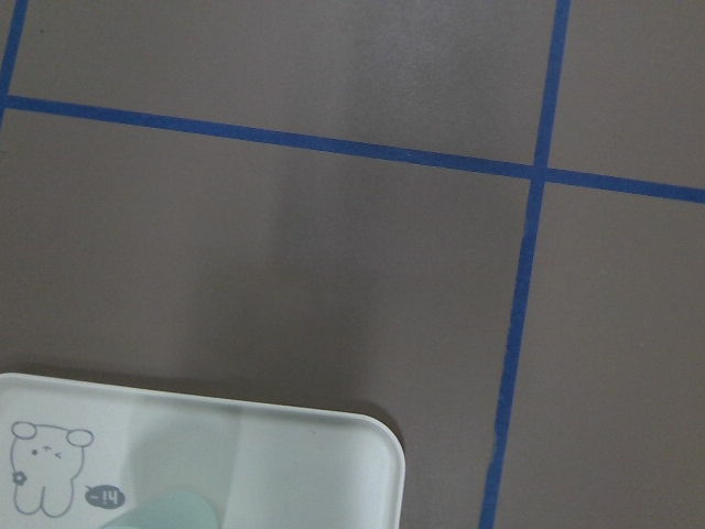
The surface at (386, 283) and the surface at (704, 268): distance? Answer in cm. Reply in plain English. The vector from the surface at (386, 283) to the surface at (704, 268) has a length of 22.4 centimetres.
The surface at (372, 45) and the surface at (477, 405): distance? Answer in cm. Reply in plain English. The vector from the surface at (372, 45) to the surface at (477, 405) has a length of 27.0 centimetres.
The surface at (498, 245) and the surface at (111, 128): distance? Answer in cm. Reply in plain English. The vector from the surface at (498, 245) to the surface at (111, 128) has a length of 29.7 centimetres.
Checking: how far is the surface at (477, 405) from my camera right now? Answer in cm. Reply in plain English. In camera coordinates, the surface at (477, 405) has a depth of 35.6 centimetres.
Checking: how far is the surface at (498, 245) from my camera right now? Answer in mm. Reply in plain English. From where the picture was taken, the surface at (498, 245) is about 363 millimetres away.
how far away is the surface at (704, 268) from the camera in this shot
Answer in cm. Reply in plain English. The distance between the lens and the surface at (704, 268) is 35.7 centimetres.
